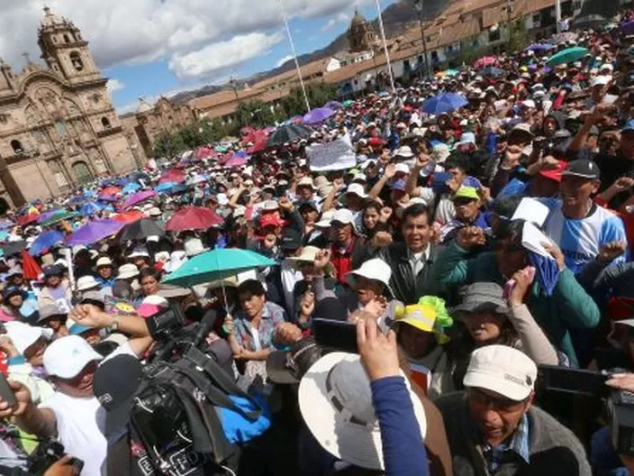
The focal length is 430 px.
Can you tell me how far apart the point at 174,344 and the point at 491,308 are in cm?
183

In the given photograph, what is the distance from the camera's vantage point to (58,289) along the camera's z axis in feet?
21.8

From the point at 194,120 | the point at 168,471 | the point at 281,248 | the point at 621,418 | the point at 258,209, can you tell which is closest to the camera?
the point at 621,418

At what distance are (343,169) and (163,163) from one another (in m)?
51.2

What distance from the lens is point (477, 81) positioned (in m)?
19.9

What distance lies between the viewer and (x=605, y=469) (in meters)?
2.08

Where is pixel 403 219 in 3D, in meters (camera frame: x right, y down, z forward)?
(0.79, -0.17, 4.00)

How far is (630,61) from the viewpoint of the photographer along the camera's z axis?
976 centimetres

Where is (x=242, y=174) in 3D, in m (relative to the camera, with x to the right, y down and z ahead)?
(-3.09, -2.63, 17.70)

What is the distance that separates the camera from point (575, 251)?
3.36 m

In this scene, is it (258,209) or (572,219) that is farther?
(258,209)

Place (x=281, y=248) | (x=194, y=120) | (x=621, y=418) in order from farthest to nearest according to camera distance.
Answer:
(x=194, y=120) > (x=281, y=248) > (x=621, y=418)

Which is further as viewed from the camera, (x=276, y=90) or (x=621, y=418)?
(x=276, y=90)

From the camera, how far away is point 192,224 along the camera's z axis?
794cm

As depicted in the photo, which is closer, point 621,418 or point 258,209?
point 621,418

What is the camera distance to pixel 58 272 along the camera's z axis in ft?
22.3

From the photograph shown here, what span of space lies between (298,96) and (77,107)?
30753 mm

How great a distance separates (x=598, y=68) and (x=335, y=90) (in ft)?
191

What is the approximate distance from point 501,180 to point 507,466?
4498 mm

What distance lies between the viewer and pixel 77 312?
9.29 feet

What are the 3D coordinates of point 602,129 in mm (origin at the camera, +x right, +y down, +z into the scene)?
(3811, -1451, 5944)

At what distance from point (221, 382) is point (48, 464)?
2.95 ft

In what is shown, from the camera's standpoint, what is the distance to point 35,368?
12.4ft
